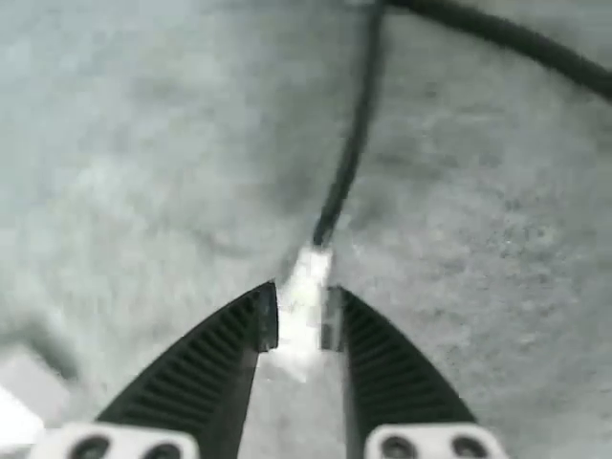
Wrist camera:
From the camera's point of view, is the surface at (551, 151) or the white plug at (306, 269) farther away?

the white plug at (306, 269)

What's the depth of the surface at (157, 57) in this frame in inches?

4.7 inches

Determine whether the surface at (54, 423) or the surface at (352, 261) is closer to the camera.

the surface at (352, 261)

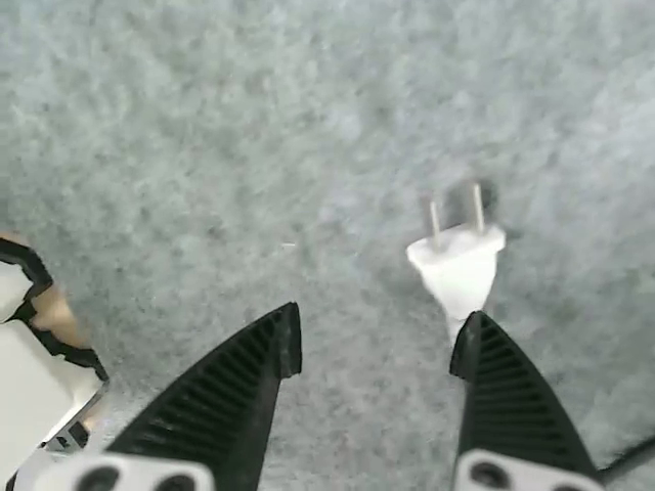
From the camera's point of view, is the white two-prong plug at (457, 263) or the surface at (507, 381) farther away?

the white two-prong plug at (457, 263)

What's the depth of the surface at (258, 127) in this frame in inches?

5.2 inches

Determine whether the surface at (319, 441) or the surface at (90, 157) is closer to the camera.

the surface at (90, 157)

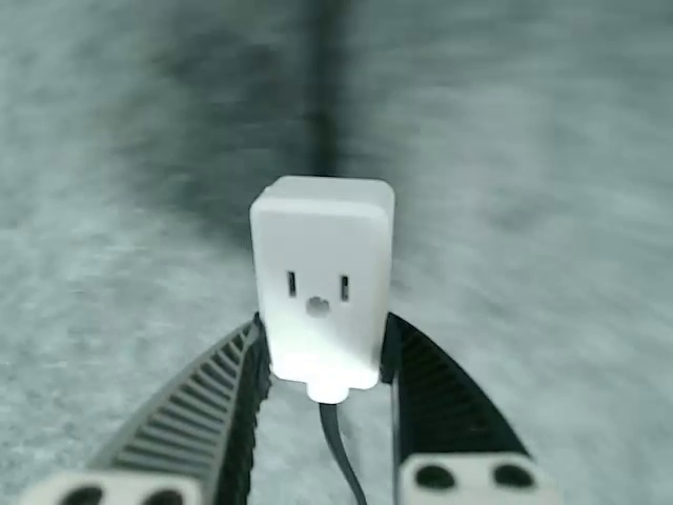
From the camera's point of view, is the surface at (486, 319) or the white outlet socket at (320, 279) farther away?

the surface at (486, 319)

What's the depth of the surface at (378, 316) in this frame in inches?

4.1 inches

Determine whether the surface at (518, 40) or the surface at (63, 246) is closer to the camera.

the surface at (518, 40)

